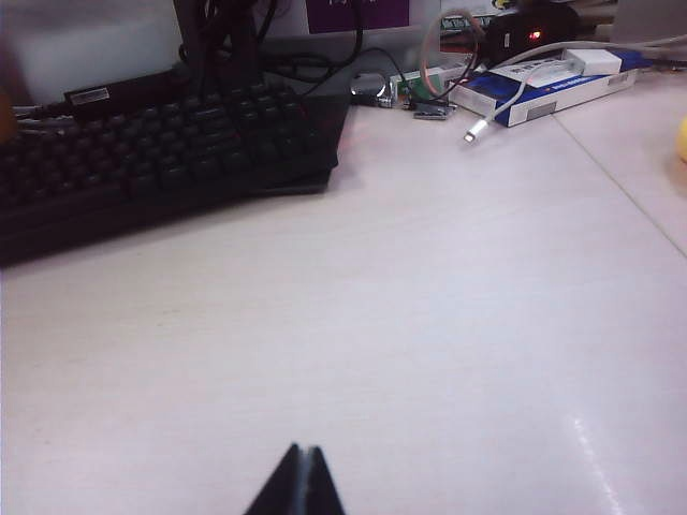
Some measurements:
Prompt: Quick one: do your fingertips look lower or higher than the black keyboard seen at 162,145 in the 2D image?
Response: The fingertips are lower in the 2D image.

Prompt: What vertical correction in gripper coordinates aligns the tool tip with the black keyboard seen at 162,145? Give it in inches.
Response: Shift 1.4 inches down.

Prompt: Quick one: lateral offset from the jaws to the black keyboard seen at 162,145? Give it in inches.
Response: I'd say 6.0 inches to the left.

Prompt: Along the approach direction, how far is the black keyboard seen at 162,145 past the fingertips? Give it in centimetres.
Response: 33.6 centimetres in the pointing direction.

